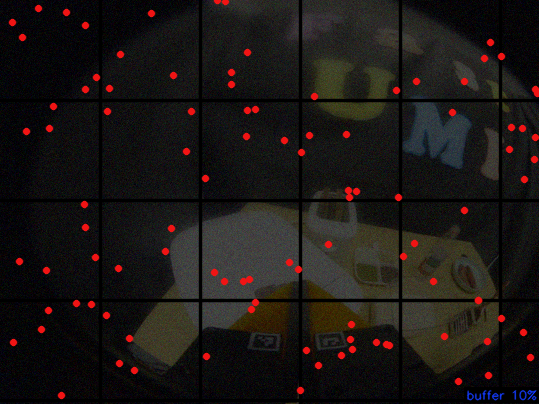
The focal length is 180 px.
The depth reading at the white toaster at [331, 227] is 44.7 cm.
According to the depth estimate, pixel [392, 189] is 67.3 cm from the camera.
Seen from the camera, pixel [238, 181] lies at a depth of 92.5 cm.
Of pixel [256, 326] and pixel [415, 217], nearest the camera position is pixel [256, 326].
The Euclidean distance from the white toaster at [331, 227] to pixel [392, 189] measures 47.9 cm.
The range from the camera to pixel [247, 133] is 78.0 cm.
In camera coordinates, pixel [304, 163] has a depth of 77.2 cm.
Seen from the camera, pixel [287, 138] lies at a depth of 73.9 cm.
